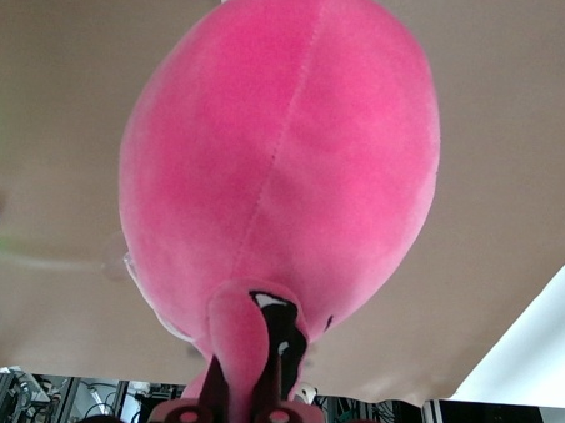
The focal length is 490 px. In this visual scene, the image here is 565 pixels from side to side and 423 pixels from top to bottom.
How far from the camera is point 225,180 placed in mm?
162

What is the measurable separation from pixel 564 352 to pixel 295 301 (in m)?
1.149

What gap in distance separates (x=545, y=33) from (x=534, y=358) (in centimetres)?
84.1

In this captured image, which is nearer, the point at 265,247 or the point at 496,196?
the point at 265,247

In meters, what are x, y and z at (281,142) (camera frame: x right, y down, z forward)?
(0.000, -0.023, 0.164)

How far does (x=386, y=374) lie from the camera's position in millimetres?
1192

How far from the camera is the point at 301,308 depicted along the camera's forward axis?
0.525 feet

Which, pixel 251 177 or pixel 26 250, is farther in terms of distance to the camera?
pixel 26 250

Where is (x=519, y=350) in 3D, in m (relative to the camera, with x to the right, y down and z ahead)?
(0.528, 0.310, 1.075)

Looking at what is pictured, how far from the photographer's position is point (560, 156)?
2.127 feet

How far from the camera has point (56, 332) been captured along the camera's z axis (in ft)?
3.578

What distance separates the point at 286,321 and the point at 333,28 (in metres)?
0.107

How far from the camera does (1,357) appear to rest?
1.208 metres

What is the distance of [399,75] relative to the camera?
182 millimetres

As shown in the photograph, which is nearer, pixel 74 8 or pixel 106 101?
pixel 74 8

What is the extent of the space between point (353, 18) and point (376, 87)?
0.030m

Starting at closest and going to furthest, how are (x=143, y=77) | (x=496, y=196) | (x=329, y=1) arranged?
(x=329, y=1) < (x=143, y=77) < (x=496, y=196)

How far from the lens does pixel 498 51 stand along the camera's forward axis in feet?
1.770

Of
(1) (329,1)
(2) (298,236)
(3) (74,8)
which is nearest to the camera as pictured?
(2) (298,236)

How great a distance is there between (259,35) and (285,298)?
95 mm

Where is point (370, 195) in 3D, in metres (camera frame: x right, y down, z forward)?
(0.031, -0.006, 0.174)

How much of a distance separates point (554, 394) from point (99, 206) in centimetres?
122.1

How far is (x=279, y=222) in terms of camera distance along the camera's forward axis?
0.161m
